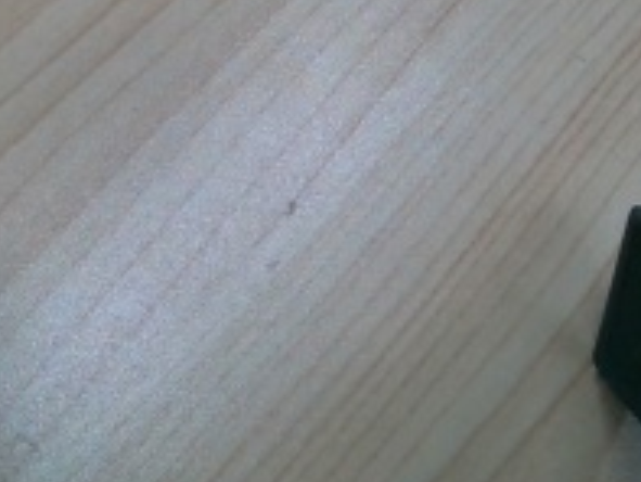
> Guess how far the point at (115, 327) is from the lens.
3.8 in
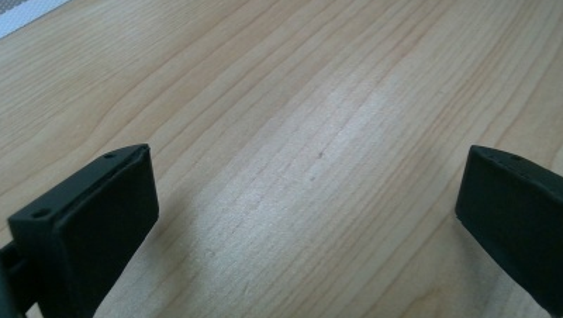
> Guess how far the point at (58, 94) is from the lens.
4.9 in
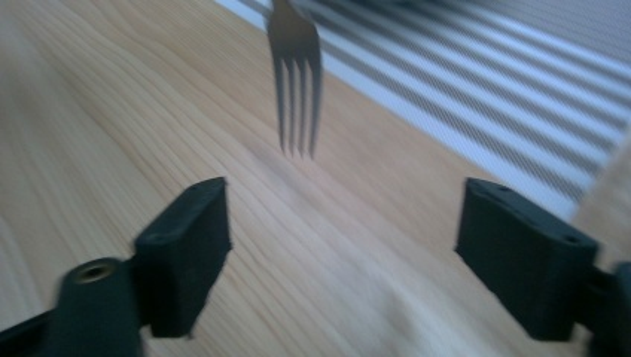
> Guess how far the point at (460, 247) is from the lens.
3.8 in
